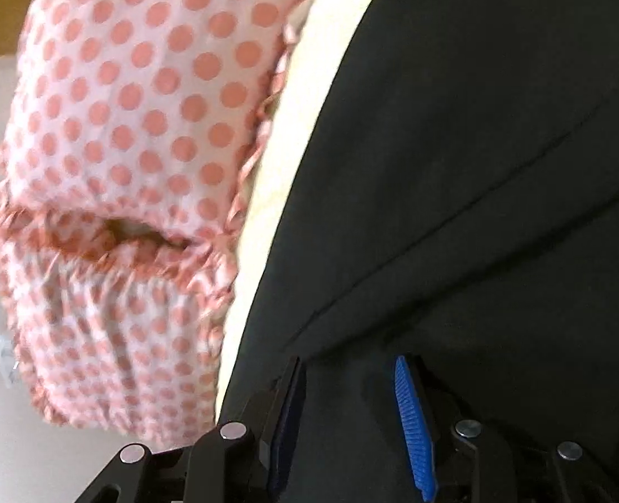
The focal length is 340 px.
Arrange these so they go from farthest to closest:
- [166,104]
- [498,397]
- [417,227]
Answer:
[166,104], [417,227], [498,397]

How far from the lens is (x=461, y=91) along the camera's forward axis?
10.4cm

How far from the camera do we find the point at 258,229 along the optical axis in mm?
325

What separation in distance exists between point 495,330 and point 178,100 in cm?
33.4

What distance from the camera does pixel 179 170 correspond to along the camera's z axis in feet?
1.137

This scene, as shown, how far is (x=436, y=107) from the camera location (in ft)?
0.369

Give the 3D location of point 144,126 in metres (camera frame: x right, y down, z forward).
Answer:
(-0.173, -0.130, 0.309)

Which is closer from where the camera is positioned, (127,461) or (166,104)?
(127,461)

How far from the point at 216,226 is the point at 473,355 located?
0.345 meters

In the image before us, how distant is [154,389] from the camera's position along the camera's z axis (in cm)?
49.0

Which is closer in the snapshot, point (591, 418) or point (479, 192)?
point (591, 418)

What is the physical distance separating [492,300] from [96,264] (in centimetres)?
50.7

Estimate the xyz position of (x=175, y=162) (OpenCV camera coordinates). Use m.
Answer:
(-0.144, -0.097, 0.340)

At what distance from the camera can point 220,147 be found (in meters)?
0.344

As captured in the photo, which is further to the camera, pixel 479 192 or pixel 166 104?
pixel 166 104

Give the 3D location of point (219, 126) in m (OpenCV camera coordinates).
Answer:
(-0.095, -0.129, 0.330)

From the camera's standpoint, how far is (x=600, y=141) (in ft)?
0.212

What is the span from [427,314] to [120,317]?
465 mm

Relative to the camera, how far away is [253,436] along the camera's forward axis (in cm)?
7.5

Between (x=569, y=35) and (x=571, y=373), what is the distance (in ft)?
0.350

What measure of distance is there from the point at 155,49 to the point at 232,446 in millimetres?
348

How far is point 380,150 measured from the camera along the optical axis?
0.440ft

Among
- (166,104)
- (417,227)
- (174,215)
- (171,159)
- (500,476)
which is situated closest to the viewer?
(500,476)
